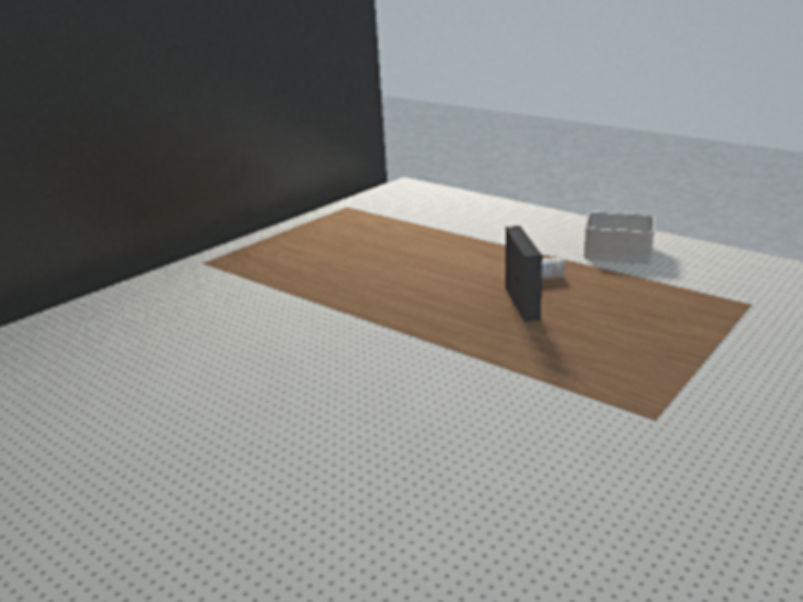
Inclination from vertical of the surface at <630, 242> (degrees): 0 degrees
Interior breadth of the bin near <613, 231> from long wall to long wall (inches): 2.5in
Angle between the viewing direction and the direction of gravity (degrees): 64 degrees
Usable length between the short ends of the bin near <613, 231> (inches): 3.4in
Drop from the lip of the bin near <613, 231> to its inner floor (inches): 1.7in
